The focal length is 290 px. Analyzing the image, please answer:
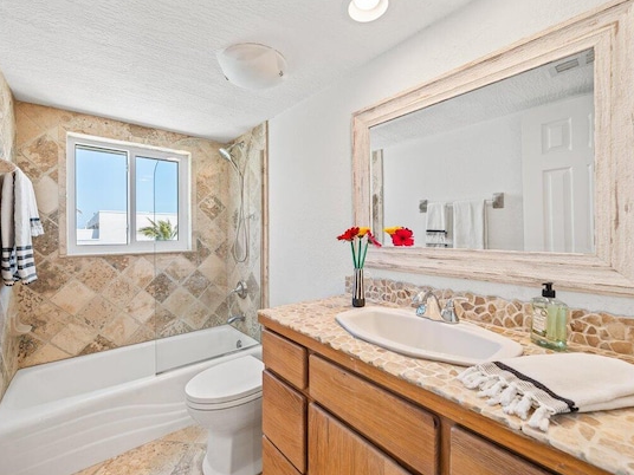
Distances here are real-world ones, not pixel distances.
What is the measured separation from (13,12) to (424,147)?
73.2 inches

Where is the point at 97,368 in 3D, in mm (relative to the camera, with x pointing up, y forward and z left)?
(-1013, 2170, 1708)

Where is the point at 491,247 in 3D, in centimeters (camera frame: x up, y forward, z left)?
(-4, 115, -66)

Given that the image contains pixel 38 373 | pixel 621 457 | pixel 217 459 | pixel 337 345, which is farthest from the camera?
pixel 38 373

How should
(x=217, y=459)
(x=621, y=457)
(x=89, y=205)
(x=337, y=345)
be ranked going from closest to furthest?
(x=621, y=457), (x=337, y=345), (x=217, y=459), (x=89, y=205)

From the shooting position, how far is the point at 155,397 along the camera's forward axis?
1.86 metres

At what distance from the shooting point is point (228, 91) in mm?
1868

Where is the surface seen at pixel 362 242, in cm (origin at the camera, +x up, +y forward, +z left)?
(-3, 156, -24)

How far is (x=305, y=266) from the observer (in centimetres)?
199

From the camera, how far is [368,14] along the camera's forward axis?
121 centimetres

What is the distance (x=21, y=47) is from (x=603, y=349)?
2675mm

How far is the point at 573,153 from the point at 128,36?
1.86m

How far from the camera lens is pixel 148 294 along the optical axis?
8.05 feet

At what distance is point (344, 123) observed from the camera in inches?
67.2

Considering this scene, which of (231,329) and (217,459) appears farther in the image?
(231,329)

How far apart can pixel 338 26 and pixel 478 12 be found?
557 mm

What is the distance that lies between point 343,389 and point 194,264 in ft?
7.05

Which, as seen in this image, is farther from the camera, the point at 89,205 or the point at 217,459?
the point at 89,205

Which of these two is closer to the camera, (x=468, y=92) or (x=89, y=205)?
(x=468, y=92)

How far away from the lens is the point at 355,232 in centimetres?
137

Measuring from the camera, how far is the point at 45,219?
2046mm

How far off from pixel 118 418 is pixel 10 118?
203 centimetres

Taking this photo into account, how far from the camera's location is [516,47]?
107cm
